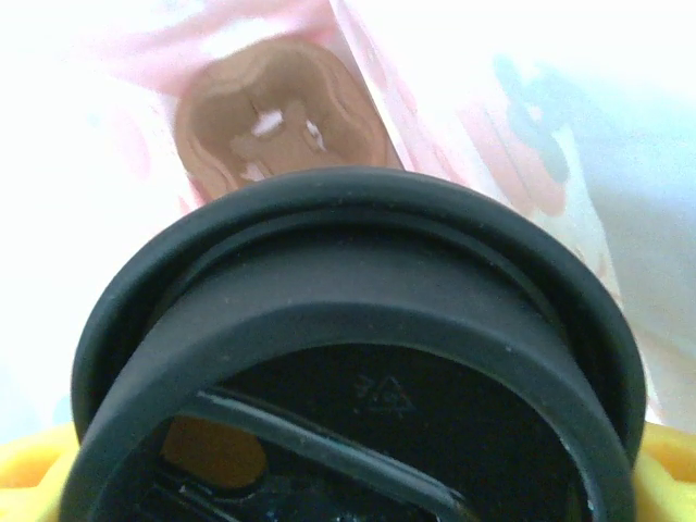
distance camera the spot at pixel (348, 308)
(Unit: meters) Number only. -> 0.046
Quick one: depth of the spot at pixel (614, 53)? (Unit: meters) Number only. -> 0.279
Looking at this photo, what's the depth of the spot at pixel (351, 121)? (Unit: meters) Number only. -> 0.286
